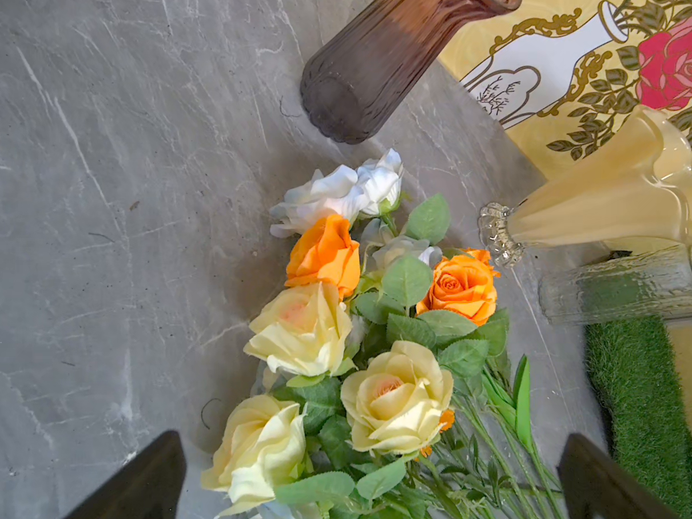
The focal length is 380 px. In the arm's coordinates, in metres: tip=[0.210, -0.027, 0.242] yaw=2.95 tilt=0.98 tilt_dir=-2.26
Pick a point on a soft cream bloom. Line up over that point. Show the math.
Soft cream bloom: pixel (395, 396)
Where the gripper would land: (177, 411)
Error right in the picture ≈ 0.119 m
Error up in the picture ≈ 0.009 m
Picture right, in the arm's axes = (cos(yaw), sin(yaw)) = (cos(2.95), sin(2.95)) = (-0.982, 0.190)
Picture up, in the arm's axes = (-sin(yaw), cos(yaw)) = (-0.190, -0.982)
Move = error right × picture right + error up × picture up = 0.119 × (-0.982, 0.190) + 0.009 × (-0.190, -0.982) = (-0.119, 0.014) m
New position = tip + move = (0.210, -0.027) + (-0.119, 0.014) = (0.091, -0.013) m
Length of the move = √((-0.119)² + 0.014²) = 0.120 m
Already lined up (within 0.02 m)? 0.120 ≥ 0.02, so no
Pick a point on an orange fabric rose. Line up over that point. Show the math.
Orange fabric rose: pixel (326, 250)
Where the gripper would land: (177, 411)
Error right in the picture ≈ 0.080 m
Error up in the picture ≈ 0.109 m
Picture right, in the arm's axes = (cos(yaw), sin(yaw)) = (cos(2.95), sin(2.95)) = (-0.982, 0.190)
Picture up, in the arm's axes = (-sin(yaw), cos(yaw)) = (-0.190, -0.982)
Move = error right × picture right + error up × picture up = 0.080 × (-0.982, 0.190) + 0.109 × (-0.190, -0.982) = (-0.099, -0.092) m
New position = tip + move = (0.210, -0.027) + (-0.099, -0.092) = (0.111, -0.119) m
Length of the move = √((-0.099)² + (-0.092)²) = 0.135 m
Already lined up (within 0.02 m)? 0.135 ≥ 0.02, so no
